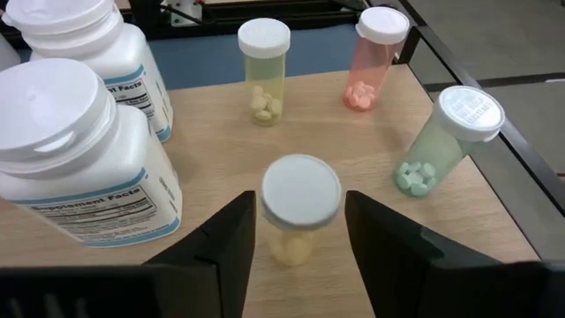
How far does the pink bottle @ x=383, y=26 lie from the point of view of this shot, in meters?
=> Approx. 0.154m.
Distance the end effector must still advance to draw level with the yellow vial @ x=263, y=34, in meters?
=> Approx. 0.062m.
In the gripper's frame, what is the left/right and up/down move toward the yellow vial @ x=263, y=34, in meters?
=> 0.020m to the left / 0.063m up.
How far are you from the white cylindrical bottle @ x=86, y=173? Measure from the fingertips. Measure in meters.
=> Approx. 0.078m.
